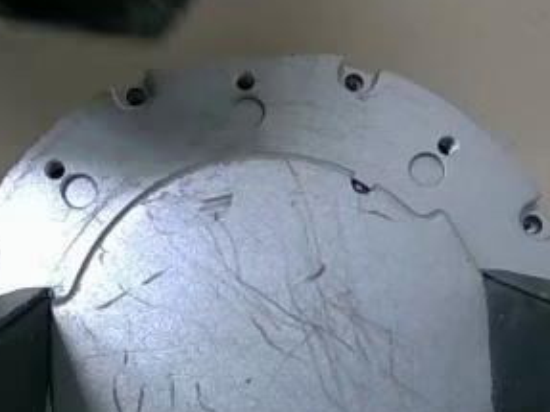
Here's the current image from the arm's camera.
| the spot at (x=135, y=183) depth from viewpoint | 10.2 cm |
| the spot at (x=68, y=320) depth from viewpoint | 9.6 cm |
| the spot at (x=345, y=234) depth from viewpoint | 10.2 cm |
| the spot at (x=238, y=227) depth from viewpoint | 10.1 cm |
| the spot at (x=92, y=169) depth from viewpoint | 10.3 cm |
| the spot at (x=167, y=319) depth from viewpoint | 9.7 cm |
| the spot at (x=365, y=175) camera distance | 10.6 cm |
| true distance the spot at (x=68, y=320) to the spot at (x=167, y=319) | 1.3 cm |
